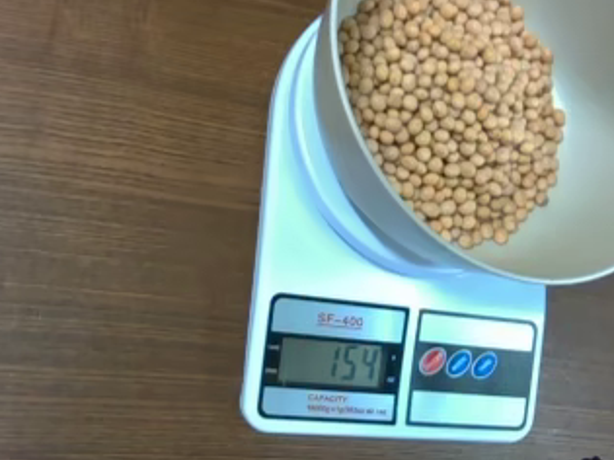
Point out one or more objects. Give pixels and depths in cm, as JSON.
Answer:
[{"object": "scale", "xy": [392, 363], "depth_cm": 29.4}, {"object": "beans", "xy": [459, 100], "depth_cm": 28.3}]

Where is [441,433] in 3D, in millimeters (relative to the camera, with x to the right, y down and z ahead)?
(65, 98, 301)

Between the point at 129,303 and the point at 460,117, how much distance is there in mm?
168

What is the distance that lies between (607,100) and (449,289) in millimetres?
115

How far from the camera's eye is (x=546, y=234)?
287 mm

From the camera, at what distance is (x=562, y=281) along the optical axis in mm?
227

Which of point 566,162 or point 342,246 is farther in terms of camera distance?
point 566,162

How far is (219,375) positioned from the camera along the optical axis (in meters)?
0.285

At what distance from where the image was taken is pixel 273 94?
301mm

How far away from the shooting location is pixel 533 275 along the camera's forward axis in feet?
0.762

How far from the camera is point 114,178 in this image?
286 millimetres

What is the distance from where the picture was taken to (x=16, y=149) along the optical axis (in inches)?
10.79

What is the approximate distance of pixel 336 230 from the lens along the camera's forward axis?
284 mm

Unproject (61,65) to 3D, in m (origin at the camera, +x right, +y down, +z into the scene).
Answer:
(-0.111, -0.074, 0.287)

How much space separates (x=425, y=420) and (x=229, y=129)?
168 mm

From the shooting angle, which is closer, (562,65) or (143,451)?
(143,451)
